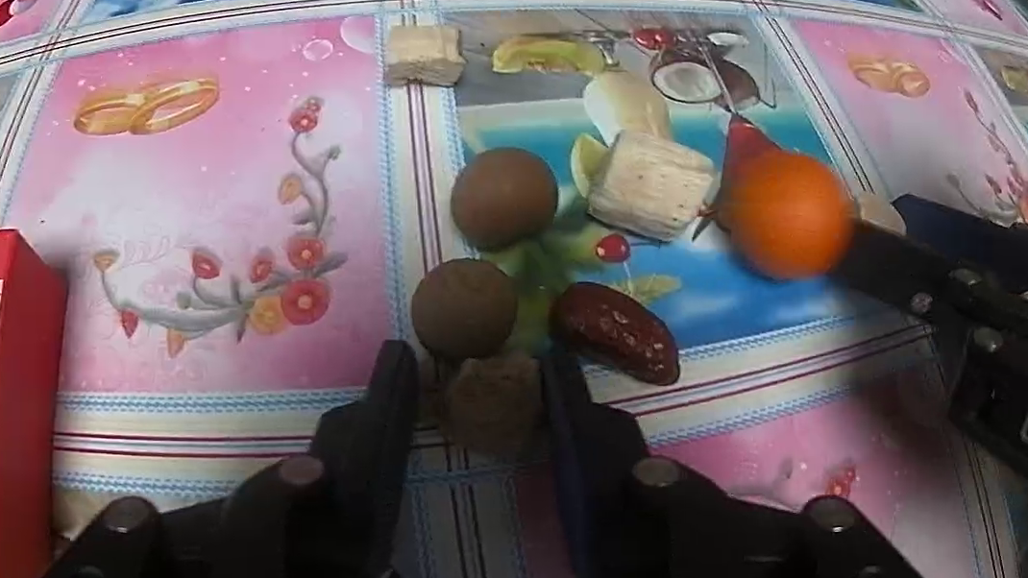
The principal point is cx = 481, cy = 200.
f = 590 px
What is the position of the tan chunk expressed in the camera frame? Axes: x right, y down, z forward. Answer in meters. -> (0.002, 0.040, 0.116)
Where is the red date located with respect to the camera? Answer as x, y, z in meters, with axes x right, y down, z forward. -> (0.029, 0.027, 0.123)
